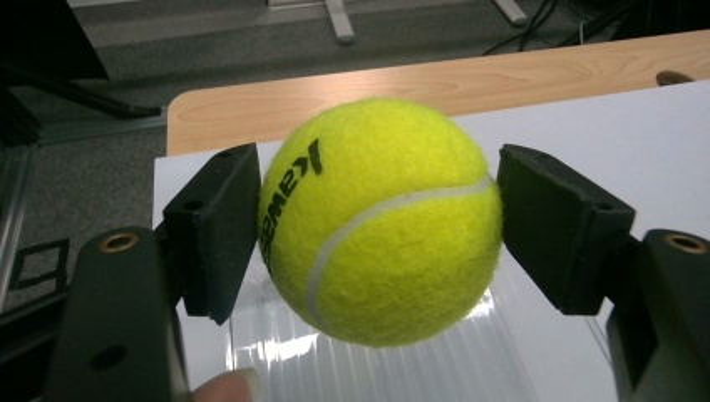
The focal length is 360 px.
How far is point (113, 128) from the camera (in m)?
1.166
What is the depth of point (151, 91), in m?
1.264
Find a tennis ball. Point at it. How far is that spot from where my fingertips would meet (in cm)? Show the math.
Where the fingertips would meet: at (371, 185), depth ≈ 10.8 cm
Tennis ball: at (380, 220), depth ≈ 6.6 cm
Forward = object depth − fingertip depth = 6.6 − 10.8 = -4.2 cm
Right of the fingertips ≈ 0.0 cm
Down from the fingertips ≈ 0.8 cm
Straight-line distance = √(forward² + right² + down²) = √((-4.2)² + 0.0² + 0.8²) = 4.3 cm
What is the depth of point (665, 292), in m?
0.060
